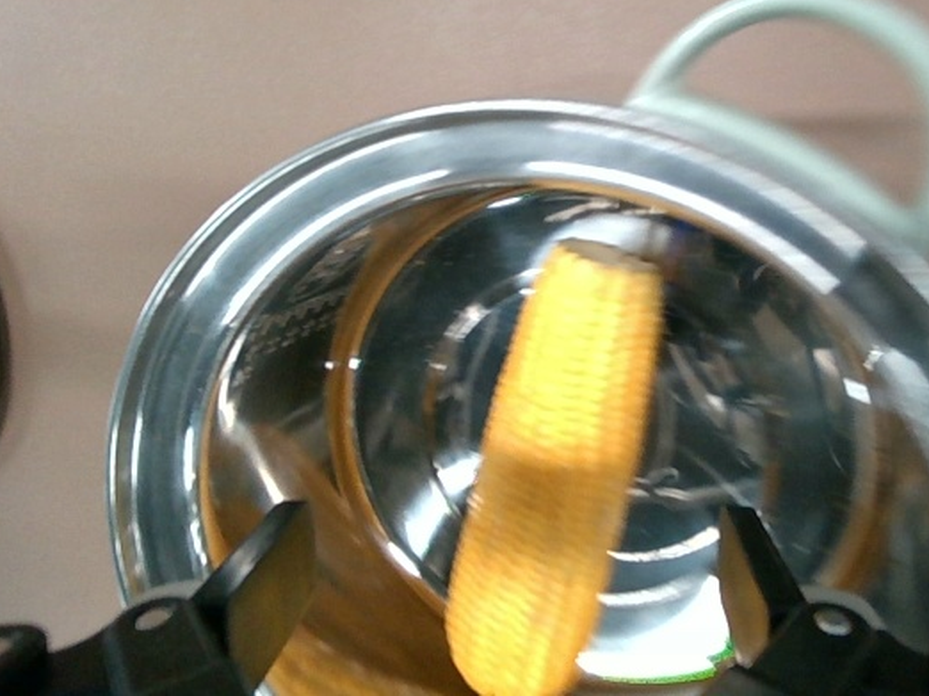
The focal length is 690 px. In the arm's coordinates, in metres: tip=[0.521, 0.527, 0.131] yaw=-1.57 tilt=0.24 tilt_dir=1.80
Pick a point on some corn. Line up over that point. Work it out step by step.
Corn: pixel (565, 429)
Where the gripper would land: (541, 488)
Offset right in the image ≈ 0.006 m
Offset up in the image ≈ 0.015 m
Image right, in the arm's axes = (cos(yaw), sin(yaw)) = (cos(-1.57), sin(-1.57)) = (0.001, -1.000)
Image up, in the arm's axes = (-sin(yaw), cos(yaw)) = (1.000, 0.001)
Move = offset right × image right + offset up × image up = 0.006 × (0.001, -1.000) + 0.015 × (1.000, 0.001) = (0.015, -0.006) m
Goal = tip + move = (0.521, 0.527) + (0.015, -0.006) = (0.536, 0.521) m
Distance to move = √(0.015² + (-0.006)²) = 0.016 m
Lined up to begin with (within 0.02 m)? 0.016 < 0.02, so yes
